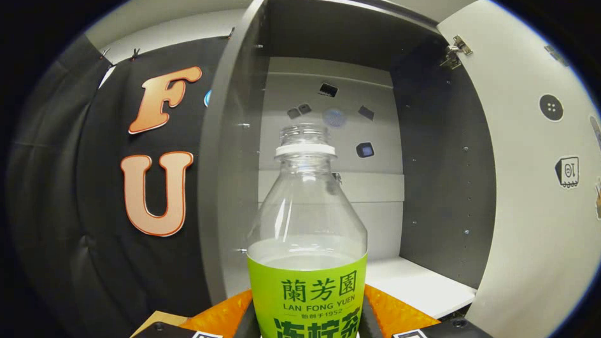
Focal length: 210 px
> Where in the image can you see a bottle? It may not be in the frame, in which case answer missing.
column 307, row 268
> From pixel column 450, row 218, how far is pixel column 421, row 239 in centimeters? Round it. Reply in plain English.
The Euclidean distance from pixel column 450, row 218 to pixel column 421, row 239 measures 10 cm.
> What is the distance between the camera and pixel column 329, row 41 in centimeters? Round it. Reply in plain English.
The scene depth at pixel column 329, row 41 is 41 cm.
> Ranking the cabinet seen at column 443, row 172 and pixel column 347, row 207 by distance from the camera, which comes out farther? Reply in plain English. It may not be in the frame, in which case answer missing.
As for the cabinet seen at column 443, row 172 and pixel column 347, row 207, the farther away is the cabinet seen at column 443, row 172.
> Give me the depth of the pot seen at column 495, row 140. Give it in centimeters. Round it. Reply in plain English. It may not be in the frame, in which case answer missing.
missing
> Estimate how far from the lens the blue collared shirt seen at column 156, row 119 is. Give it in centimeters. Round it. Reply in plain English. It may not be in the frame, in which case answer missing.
missing
